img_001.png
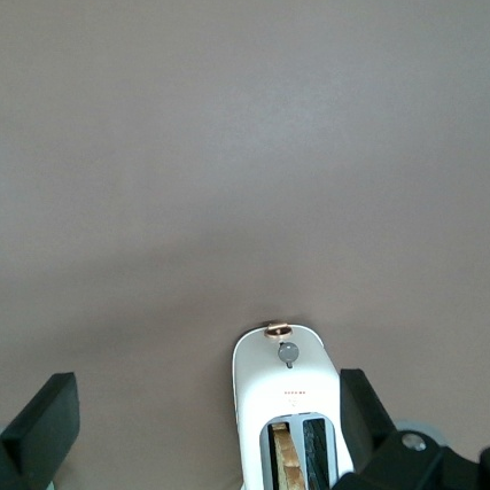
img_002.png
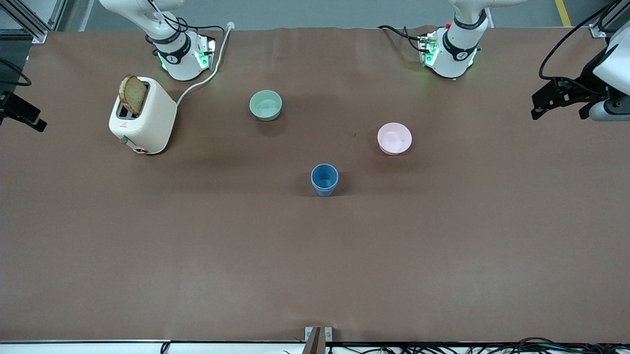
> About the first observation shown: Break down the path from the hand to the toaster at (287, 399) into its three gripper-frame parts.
0.070 meters right, 0.193 meters down, 0.329 meters forward.
